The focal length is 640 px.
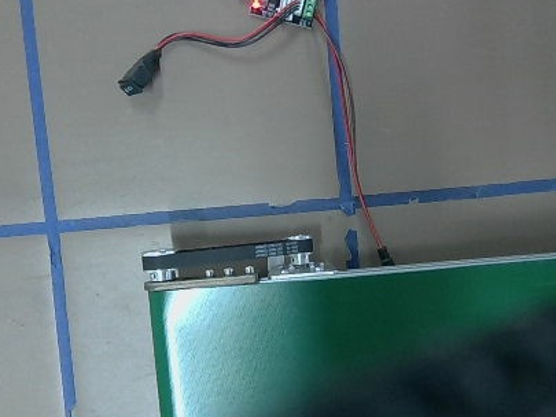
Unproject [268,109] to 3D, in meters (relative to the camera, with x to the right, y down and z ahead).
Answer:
(-0.008, -0.079, 0.507)

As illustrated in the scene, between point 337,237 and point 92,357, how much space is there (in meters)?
0.222

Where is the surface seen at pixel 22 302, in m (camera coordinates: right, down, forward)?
(-0.208, 0.077, 0.514)

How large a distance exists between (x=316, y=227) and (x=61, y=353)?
232 mm

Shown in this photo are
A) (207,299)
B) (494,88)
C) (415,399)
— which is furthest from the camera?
(494,88)

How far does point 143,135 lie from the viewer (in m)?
0.508

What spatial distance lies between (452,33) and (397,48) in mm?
44

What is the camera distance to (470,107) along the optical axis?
50.6 centimetres

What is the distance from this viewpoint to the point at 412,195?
0.509m

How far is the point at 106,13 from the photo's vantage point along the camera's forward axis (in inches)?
19.89

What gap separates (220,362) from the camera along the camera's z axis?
0.444 m

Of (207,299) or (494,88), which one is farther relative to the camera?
(494,88)

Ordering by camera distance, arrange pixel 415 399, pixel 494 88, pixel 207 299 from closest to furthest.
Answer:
1. pixel 415 399
2. pixel 207 299
3. pixel 494 88

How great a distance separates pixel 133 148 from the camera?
20.03 inches

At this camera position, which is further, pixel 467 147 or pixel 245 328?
pixel 467 147

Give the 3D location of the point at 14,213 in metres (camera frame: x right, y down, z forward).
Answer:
(-0.213, 0.004, 0.511)

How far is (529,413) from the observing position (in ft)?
0.682

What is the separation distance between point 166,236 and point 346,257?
14.5 centimetres

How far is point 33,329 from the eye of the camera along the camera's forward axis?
0.514 meters

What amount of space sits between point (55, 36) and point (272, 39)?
172mm

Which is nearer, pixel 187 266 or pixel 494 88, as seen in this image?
pixel 187 266

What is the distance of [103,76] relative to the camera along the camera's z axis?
0.507 metres

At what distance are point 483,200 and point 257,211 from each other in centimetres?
18.0
